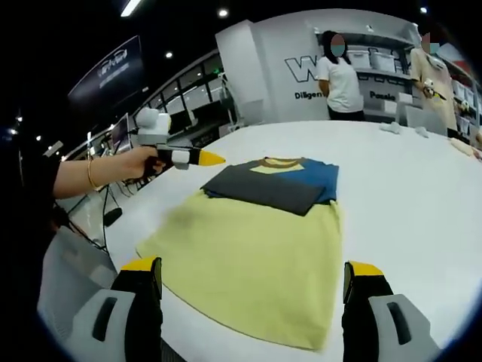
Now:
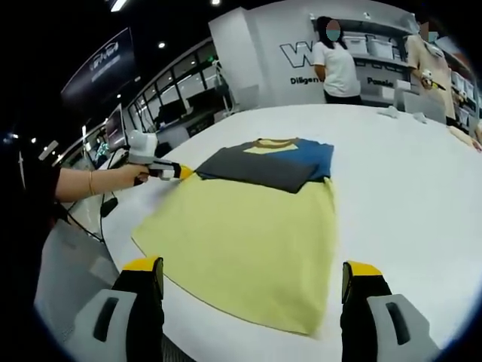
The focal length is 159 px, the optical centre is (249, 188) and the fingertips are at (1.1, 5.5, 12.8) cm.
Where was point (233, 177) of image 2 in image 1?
[240, 197]
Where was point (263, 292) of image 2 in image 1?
[269, 309]
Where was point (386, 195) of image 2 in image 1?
[389, 216]
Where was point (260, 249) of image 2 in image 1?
[268, 269]
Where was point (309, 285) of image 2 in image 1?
[314, 304]
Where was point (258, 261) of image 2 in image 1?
[265, 281]
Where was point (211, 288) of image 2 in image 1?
[215, 303]
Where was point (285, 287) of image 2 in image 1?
[290, 305]
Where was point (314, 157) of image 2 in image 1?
[320, 179]
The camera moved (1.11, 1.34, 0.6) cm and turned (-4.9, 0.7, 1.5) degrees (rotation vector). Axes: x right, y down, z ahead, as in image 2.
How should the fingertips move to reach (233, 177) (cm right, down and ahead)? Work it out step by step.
In image 1: (240, 197)
Lens distortion: small
Corrected for the turn = (240, 197) rotated by (4.9, -0.7, -1.5) degrees = (238, 184)
Parallax in y = 184 - 177 = 7 px, too small to triangulate
Depth: about 34.0 cm
Right of the camera: about -3.6 cm
Down from the camera: about -2.4 cm
From the fingertips = (right, down, depth) - fingertips = (-3.6, -2.4, 34.0) - (1.1, 5.5, 12.8) = (-4.7, -7.9, 21.2) cm
Would the fingertips close on that exact spot? no
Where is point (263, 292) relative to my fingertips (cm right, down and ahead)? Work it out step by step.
In image 1: (269, 309)
Lens distortion: too large to triangulate
Depth: about 14.4 cm
Right of the camera: about 1.5 cm
Down from the camera: about 11.0 cm
From the fingertips = (right, down, depth) - fingertips = (1.5, 11.0, 14.4) - (1.1, 5.5, 12.8) = (0.4, 5.5, 1.6) cm
Would the fingertips close on that exact spot? no
